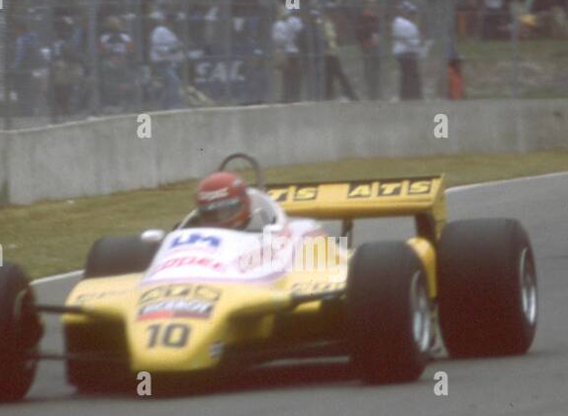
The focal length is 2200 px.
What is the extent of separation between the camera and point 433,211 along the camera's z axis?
12202 millimetres

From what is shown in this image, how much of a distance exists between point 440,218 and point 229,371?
6.13 ft

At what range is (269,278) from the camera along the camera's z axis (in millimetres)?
10909

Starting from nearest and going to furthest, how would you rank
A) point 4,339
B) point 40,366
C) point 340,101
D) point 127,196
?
point 4,339, point 40,366, point 127,196, point 340,101

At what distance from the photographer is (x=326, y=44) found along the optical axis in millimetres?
31987

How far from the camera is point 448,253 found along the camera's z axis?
1136 centimetres

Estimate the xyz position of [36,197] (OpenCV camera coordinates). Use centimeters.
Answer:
(-273, -11, 2426)

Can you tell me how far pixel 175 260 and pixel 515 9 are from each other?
22640mm

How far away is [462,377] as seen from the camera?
10.9 meters

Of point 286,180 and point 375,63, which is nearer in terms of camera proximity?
point 286,180

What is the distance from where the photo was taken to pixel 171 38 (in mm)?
28061

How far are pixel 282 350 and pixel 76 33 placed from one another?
15110 mm

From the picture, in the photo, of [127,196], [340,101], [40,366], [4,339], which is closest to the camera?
[4,339]

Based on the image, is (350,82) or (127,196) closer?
(127,196)

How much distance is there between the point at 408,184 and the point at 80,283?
2.06m

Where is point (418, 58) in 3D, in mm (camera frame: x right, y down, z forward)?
(1988, -2206, 32708)

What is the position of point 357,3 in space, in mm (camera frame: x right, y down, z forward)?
(1082, -2995, 32402)

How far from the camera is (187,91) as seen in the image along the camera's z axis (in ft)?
93.9

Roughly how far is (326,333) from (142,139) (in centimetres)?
1601

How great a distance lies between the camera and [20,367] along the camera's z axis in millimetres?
10693

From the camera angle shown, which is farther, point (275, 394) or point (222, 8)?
point (222, 8)

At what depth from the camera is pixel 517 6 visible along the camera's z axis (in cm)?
3292

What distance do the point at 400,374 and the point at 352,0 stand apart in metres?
22.1
